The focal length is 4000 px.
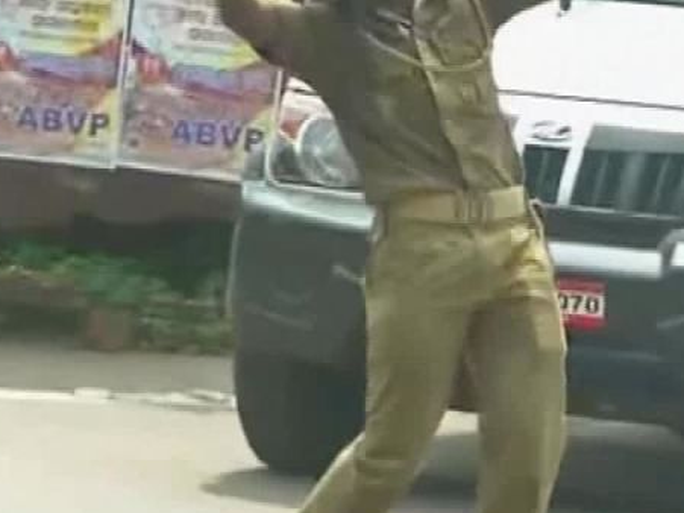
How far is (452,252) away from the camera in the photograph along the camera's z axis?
7.88 m

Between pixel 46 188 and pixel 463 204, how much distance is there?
17.4 ft

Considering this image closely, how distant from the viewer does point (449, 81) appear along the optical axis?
7960 mm

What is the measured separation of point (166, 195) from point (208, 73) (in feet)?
1.41

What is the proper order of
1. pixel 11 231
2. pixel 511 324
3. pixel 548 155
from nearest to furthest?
1. pixel 511 324
2. pixel 548 155
3. pixel 11 231

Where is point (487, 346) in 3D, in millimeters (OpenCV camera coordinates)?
(289, 179, 7966)

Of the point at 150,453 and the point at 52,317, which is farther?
the point at 52,317

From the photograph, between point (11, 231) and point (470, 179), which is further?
point (11, 231)

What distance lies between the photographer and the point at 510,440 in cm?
790

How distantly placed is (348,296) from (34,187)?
10.2ft

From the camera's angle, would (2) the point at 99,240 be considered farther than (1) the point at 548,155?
Yes

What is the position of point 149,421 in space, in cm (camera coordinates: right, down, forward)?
(-57, 49, 1185)

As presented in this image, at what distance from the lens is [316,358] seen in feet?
33.7

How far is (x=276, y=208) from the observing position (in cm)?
1038

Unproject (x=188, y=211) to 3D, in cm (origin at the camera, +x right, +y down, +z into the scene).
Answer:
(-50, -15, 1301)

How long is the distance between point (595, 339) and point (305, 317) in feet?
2.50

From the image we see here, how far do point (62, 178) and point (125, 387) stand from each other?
90cm

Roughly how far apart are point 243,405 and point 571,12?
54.9 inches

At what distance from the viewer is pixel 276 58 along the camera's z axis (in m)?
8.03

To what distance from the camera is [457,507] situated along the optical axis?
10.7m

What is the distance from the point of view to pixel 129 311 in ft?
42.9

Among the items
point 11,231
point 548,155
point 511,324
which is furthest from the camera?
point 11,231

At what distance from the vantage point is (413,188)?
7922 millimetres
